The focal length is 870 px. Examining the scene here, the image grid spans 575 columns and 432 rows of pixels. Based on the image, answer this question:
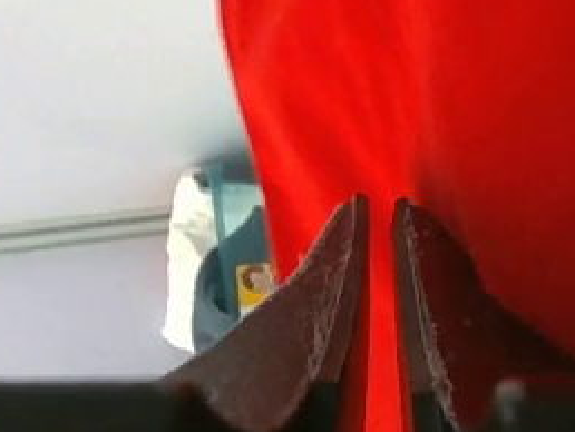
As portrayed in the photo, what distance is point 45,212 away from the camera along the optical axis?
1093mm

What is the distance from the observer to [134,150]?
3.146ft

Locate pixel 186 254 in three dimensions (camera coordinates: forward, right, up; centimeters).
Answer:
(105.7, -11.6, -4.3)

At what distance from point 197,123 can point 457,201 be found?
0.795 m

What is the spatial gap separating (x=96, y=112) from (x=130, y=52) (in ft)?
0.387

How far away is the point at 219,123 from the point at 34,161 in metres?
0.195

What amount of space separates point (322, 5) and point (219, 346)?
0.112 meters

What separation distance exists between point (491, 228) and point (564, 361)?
52mm

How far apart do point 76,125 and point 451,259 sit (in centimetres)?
79.6

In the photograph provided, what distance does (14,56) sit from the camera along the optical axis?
737mm

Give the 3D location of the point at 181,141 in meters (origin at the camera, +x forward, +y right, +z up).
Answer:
(0.952, -0.112, 0.082)

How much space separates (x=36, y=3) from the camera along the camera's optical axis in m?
0.664

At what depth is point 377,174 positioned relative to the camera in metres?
0.175

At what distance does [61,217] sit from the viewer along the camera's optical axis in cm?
111.7

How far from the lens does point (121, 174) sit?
40.03 inches

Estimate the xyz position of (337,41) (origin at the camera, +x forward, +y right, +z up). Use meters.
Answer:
(0.183, 0.011, 0.037)

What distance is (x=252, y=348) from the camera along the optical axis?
8.8 cm

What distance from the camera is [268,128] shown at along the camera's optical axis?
0.712 feet
